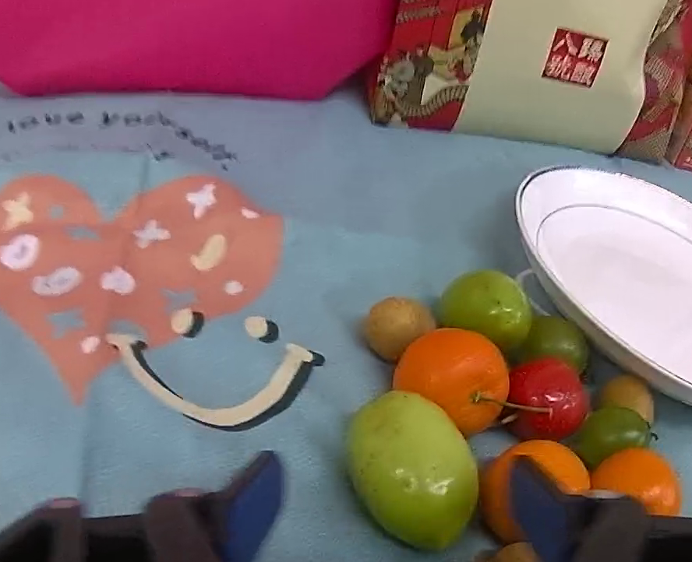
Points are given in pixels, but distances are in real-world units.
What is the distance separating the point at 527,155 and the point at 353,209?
6.74 inches

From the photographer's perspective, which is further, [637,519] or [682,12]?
[682,12]

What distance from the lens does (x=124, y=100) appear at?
0.36 m

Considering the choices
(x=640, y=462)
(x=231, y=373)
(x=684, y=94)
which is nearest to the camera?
(x=640, y=462)

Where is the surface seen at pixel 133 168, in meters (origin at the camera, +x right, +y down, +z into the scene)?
(-0.107, -0.057, 0.274)

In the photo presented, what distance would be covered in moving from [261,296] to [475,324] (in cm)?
8.8

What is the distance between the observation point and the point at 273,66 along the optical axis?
1.246ft

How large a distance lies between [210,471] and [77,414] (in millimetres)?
49

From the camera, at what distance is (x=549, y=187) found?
32.8cm

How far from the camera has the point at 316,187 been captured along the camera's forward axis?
316 millimetres

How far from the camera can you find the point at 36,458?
0.522 ft

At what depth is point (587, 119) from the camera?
15.74 inches

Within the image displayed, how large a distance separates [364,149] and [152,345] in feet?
0.68

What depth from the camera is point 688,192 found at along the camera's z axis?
423mm

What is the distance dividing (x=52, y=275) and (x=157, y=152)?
3.54 inches

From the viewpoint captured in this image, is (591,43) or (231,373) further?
(591,43)

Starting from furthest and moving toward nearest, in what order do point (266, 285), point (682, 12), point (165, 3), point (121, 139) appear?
point (682, 12), point (165, 3), point (121, 139), point (266, 285)

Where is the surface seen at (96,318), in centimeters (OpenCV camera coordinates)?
(-9.7, 1.3, 21.0)

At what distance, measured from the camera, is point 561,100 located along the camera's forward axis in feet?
1.26

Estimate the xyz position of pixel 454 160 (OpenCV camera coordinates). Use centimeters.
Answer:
(7.1, -8.1, 37.6)

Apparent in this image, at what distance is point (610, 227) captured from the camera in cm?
33.9

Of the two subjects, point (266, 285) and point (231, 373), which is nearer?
point (231, 373)

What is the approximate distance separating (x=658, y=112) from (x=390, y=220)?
0.27m
